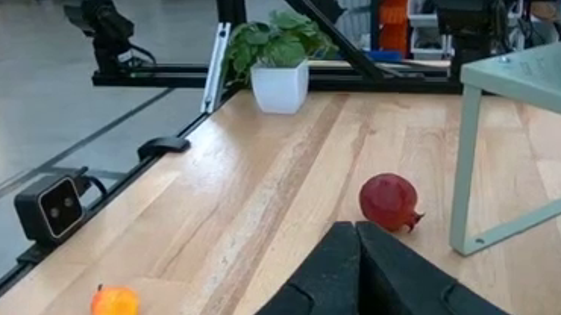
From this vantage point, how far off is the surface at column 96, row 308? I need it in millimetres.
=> 324 millimetres
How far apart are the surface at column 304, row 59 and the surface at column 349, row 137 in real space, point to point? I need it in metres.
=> 0.132 metres
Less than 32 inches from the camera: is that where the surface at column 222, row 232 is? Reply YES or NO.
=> YES
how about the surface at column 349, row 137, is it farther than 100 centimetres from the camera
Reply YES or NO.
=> NO
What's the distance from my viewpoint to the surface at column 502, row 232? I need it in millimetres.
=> 394 millimetres
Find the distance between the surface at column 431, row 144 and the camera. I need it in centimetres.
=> 56.1 centimetres
